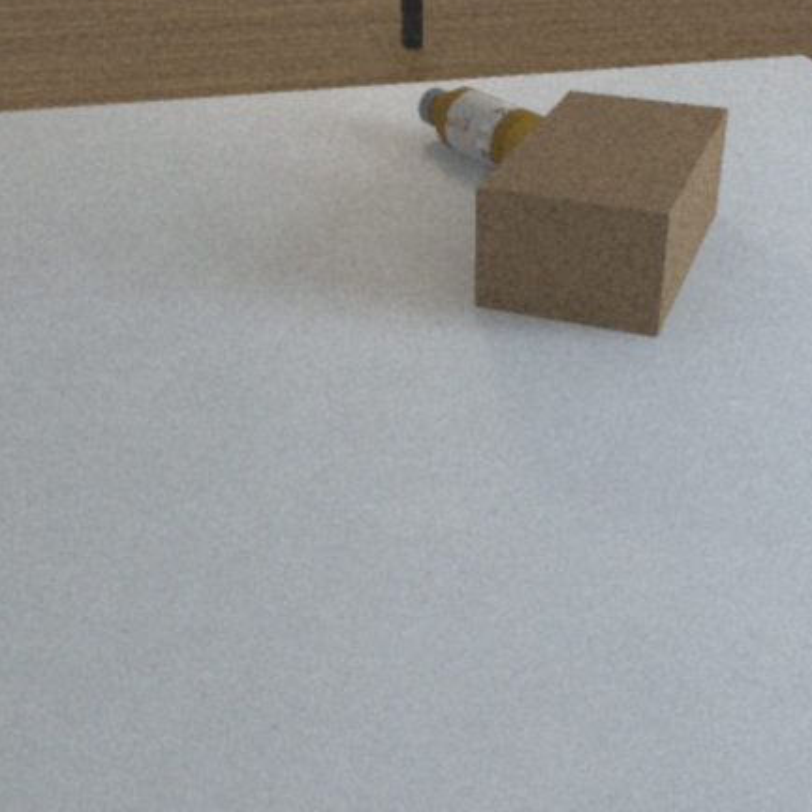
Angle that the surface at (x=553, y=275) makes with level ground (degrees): 90
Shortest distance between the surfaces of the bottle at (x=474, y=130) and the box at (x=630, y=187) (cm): 4
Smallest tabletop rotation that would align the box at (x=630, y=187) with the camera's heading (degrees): 23
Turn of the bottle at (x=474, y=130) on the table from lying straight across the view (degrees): 55
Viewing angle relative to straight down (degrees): 58
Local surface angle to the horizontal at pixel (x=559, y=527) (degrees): 0
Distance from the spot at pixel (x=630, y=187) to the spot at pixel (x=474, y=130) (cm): 25
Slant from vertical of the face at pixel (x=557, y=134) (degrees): 90
